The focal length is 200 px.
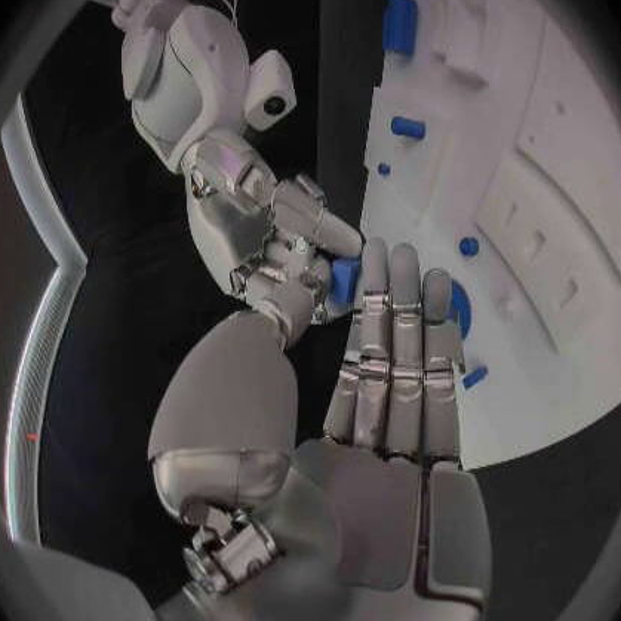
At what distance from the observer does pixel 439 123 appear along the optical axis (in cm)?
14.3

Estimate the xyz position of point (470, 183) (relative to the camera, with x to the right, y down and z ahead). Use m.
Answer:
(0.144, -0.095, 0.136)

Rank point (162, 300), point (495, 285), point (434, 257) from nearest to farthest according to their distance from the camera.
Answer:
point (495, 285) < point (434, 257) < point (162, 300)

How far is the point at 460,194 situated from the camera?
0.497 feet

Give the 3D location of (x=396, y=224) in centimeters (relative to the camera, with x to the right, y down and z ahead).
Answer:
(12.3, -10.1, 26.8)

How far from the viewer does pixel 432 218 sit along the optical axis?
0.650 feet

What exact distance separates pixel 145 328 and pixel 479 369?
3.754ft

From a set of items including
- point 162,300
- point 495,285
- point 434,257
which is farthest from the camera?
point 162,300

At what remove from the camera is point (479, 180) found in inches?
4.95

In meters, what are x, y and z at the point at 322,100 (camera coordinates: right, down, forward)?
(0.031, -0.485, 0.465)

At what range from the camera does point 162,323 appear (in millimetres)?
796

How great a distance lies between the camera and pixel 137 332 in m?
0.767

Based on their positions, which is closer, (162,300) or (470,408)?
(470,408)

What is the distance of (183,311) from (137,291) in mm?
421

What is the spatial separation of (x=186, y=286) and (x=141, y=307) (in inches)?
11.00

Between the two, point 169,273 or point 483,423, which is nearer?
point 483,423

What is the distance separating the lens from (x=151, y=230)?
121.6 cm

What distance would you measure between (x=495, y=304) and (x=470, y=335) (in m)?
0.044

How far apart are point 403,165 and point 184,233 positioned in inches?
53.67

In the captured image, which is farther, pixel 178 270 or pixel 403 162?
pixel 178 270

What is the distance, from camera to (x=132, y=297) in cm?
88.4

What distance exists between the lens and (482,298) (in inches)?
5.89

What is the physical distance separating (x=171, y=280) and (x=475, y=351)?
47.83 inches
